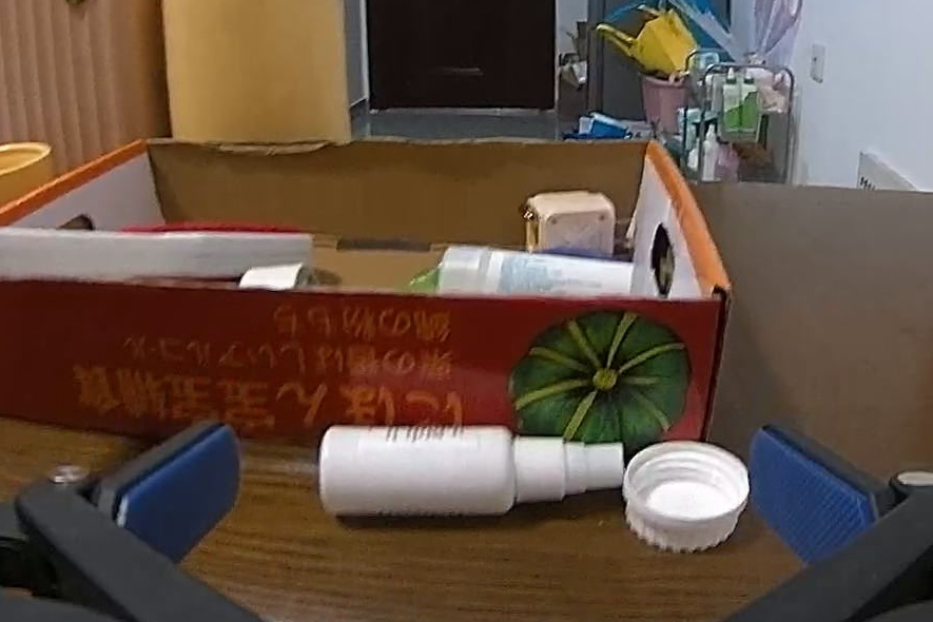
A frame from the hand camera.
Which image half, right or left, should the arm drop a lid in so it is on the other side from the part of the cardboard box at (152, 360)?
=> right
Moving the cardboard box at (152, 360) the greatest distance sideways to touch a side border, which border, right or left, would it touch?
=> right
